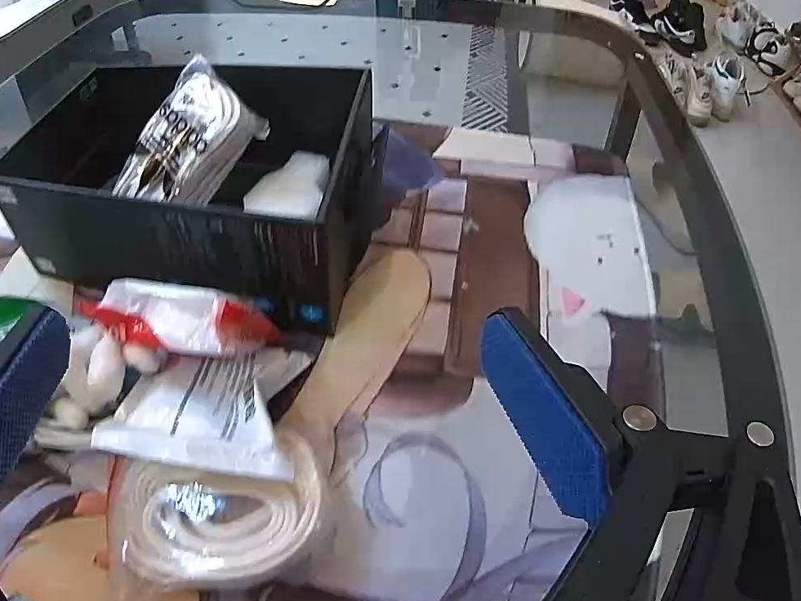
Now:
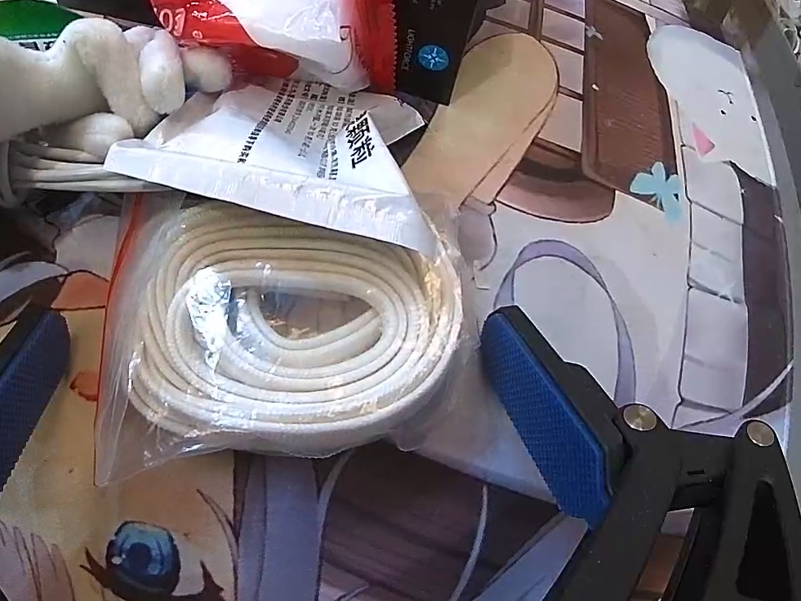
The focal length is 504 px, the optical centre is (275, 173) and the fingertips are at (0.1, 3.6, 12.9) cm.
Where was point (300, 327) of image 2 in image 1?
[221, 518]
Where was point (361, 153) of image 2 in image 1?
[249, 412]
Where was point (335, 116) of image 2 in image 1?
[241, 373]
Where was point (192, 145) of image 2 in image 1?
[142, 421]
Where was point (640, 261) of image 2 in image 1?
[493, 434]
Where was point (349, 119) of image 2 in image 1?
[249, 378]
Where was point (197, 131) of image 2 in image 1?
[145, 407]
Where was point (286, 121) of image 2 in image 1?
[207, 383]
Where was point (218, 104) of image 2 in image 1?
[158, 380]
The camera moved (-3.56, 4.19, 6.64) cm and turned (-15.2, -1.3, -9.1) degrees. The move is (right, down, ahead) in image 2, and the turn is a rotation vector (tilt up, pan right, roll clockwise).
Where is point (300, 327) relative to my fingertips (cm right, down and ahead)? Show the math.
Same point in image 1: (221, 518)
Lens distortion: too large to triangulate
Depth by eye ≈ 10.5 cm
Right of the camera = (x − centre x) × depth / focal length = (300 − 275) × 10.5 / 504 = 0.5 cm
Down from the camera = (y − centre y) × depth / focal length = (327 − 173) × 10.5 / 504 = 3.2 cm
From the fingertips = (right, down, depth) − fingertips = (0.5, 3.2, 10.5) − (0.1, 3.6, 12.9) = (0.4, -0.4, -2.4) cm
If I closed now, would that point be between the fingertips? yes
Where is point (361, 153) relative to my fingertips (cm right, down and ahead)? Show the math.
Same point in image 1: (249, 412)
Lens distortion: large, but it mostly cancels out here
Without the rotation = (249, 412) rotated by (15.2, 1.3, 9.1) degrees = (238, 258)
Shift in x = 238 − 361 = -123 px
Pixels from centre = 238 − 275 = -37 px
Depth = (focal length × move right − pixels from centre × move ahead) / shift = (504 × (-3.56) − (-37) × 6.64) / (-123) = (-1794.24 − (-245.68)) / (-123) = -1548.56 / (-123) = 12.6 cm
Right of the camera = (x − centre x) × depth / focal length = (361 − 275) × 12.6 / 504 = 2.1 cm
Down from the camera = (y − centre y) × depth / focal length = (153 − 173) × 12.6 / 504 = -0.5 cm
From the fingertips = (right, down, depth) − fingertips = (2.1, -0.5, 12.6) − (0.1, 3.6, 12.9) = (2.0, -4.1, -0.3) cm
If I closed now, would that point be between the fingertips? no
